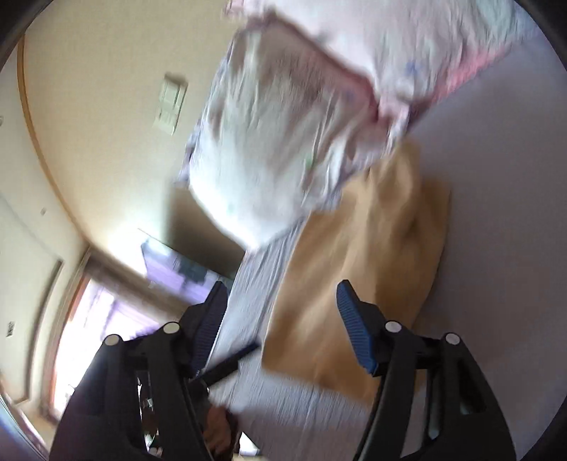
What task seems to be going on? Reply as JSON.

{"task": "handling a cloth on a bed"}

What depth does the camera see point 178,138 at?

Around 0.580m

Which is the more distant of point 251,185 and the pillows @ 284,142?

Point 251,185

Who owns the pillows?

The photo can't show who owns them.

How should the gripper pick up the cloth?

Pinch a raised fold gently between the fingers and lift slowly so it doesn't slip or snag the bedding.

Quick one: depth of point 137,86?

Around 0.433m

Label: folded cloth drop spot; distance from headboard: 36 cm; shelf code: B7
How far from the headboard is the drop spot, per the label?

36 cm

closer to camera: point 176,105 or point 154,323?

Point 176,105

